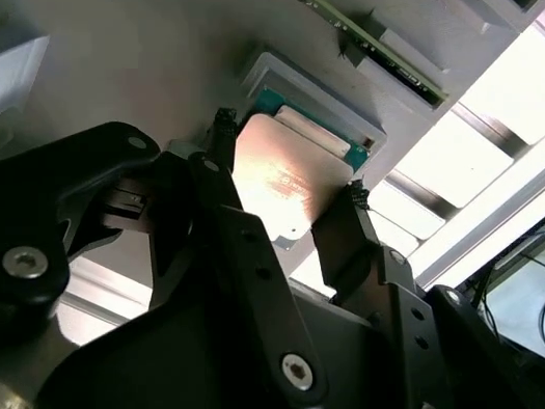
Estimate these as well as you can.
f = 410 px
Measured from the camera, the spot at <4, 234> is 6.4 centimetres away.
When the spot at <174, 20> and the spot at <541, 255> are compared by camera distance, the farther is the spot at <541, 255>.
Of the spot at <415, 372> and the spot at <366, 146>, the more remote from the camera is the spot at <366, 146>.
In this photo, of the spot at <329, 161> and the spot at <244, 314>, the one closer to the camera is the spot at <244, 314>.
